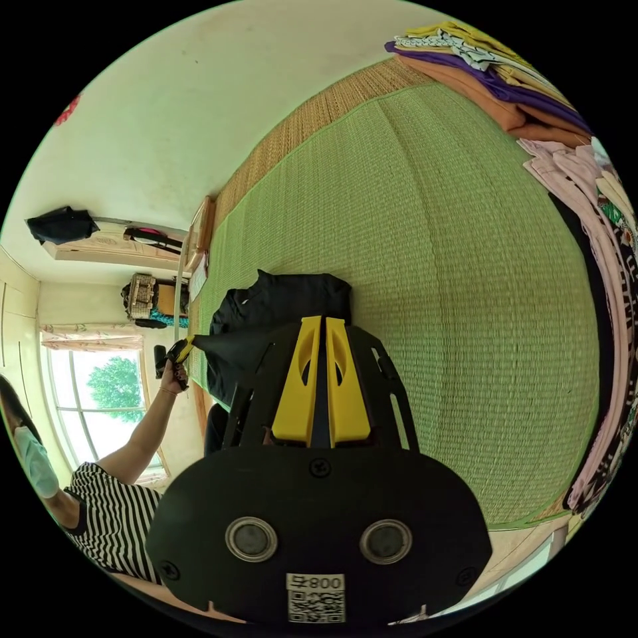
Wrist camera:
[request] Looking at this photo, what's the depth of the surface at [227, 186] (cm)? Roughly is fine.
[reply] Approx. 84 cm
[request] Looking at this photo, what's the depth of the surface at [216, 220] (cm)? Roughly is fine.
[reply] Approx. 89 cm
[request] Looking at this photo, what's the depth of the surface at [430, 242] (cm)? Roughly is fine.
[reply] Approx. 22 cm
